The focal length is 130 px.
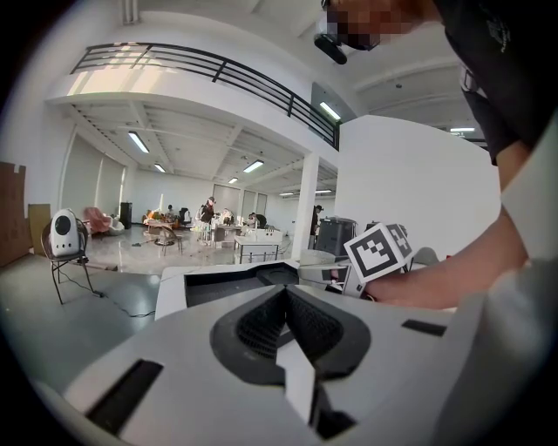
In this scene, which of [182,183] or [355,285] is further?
[182,183]

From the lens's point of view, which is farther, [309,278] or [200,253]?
[200,253]

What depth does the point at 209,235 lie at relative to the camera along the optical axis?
3.863 metres

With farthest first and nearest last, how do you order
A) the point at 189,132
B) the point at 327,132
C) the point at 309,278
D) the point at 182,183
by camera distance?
the point at 182,183, the point at 327,132, the point at 189,132, the point at 309,278

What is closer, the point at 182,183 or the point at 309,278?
the point at 309,278

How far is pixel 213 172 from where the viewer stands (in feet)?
14.732

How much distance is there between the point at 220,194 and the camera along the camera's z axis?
5041 millimetres

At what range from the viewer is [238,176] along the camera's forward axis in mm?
5065

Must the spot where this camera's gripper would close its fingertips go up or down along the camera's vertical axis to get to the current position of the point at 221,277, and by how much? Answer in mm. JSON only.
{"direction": "down", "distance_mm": 84}

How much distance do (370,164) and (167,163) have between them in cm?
617.6

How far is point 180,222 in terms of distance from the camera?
478.4cm

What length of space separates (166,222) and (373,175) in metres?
6.947

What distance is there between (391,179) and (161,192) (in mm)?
7389

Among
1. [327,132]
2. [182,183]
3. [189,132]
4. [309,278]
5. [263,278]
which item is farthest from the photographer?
[182,183]

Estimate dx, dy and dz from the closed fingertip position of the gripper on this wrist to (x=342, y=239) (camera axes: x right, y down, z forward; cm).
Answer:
(101.8, 22.1, 194.0)

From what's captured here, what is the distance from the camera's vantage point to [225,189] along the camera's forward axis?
16.811 ft

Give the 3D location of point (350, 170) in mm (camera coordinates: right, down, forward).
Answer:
(1636, -1214, 2714)

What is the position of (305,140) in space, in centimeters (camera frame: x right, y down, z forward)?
(49.8, -161.2, 231.3)

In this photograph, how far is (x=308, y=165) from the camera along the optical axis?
2528 millimetres

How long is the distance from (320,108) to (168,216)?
756.9cm

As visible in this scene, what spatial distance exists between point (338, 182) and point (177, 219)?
600.8 centimetres

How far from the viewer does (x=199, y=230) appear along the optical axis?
2.745 meters

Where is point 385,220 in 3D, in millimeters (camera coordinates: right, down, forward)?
(2030, -34, 2134)

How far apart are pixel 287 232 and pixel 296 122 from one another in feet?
15.537

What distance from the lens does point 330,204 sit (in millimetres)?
5653

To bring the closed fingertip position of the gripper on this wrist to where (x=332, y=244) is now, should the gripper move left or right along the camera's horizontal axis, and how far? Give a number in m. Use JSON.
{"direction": "right", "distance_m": 0.873}

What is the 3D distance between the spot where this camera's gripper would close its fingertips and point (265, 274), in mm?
268
